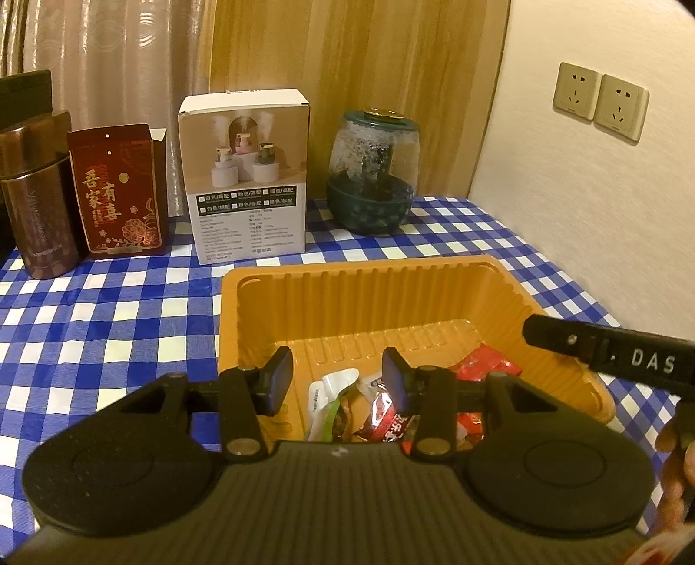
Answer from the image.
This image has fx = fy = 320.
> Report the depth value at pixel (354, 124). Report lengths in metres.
~0.370 metres
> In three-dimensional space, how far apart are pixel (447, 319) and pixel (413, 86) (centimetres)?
~37.4 centimetres
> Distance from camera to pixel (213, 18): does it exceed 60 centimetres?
no
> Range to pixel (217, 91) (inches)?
~14.1 inches
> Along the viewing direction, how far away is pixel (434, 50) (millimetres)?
~420 millimetres
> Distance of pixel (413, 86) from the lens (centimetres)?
~45.1 centimetres
